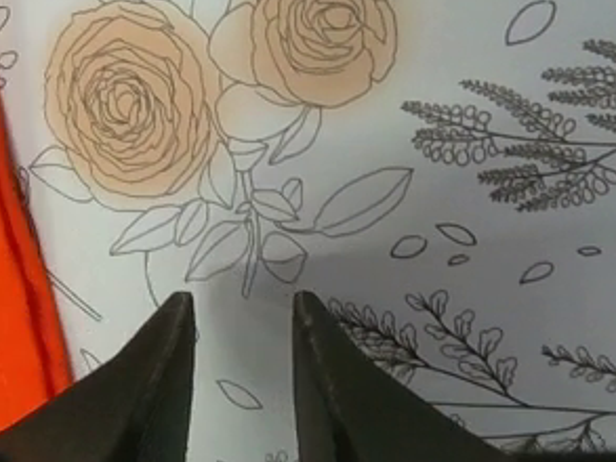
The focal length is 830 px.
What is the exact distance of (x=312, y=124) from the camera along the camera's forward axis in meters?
0.145

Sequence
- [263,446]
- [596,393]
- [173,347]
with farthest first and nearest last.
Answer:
[263,446] → [596,393] → [173,347]

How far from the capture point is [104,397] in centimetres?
9.4

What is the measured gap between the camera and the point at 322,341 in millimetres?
118

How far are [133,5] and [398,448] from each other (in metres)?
0.102

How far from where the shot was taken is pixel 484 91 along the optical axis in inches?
5.26

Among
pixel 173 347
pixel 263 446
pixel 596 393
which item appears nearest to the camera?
pixel 173 347

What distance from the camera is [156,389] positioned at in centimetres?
10.1

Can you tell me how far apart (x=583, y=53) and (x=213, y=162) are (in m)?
0.066

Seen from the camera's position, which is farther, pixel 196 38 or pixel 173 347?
pixel 196 38

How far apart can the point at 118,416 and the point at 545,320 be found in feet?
0.258

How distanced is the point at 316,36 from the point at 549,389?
7.1cm

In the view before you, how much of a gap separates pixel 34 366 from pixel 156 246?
0.039m

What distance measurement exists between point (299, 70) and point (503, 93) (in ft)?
0.113

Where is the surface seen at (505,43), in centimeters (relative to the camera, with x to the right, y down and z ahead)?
(3.1, -3.0, 13.1)

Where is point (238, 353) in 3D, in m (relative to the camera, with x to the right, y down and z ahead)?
(-0.014, 0.024, 0.162)

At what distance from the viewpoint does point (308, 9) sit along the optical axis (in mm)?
140

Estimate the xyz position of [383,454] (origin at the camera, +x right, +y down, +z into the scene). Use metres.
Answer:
(0.007, 0.021, 0.079)

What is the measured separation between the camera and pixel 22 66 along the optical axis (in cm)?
16.2

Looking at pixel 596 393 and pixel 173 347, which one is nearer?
pixel 173 347

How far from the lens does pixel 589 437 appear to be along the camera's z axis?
0.467 feet

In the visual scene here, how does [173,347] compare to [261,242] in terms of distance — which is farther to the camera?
[261,242]

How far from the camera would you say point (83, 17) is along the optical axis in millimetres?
155
